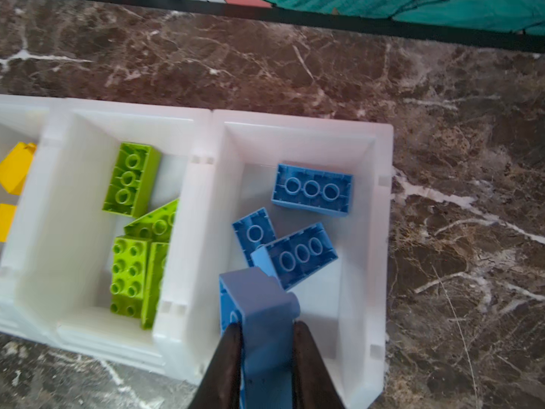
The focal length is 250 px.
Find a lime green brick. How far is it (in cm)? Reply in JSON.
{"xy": [139, 158], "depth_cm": 23.9}
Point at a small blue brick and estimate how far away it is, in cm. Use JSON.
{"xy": [290, 259], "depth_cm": 18.1}
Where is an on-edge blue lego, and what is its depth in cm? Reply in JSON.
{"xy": [255, 304], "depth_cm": 8.9}
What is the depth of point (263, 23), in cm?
28.2
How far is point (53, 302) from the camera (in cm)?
19.2
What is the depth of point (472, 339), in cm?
19.6
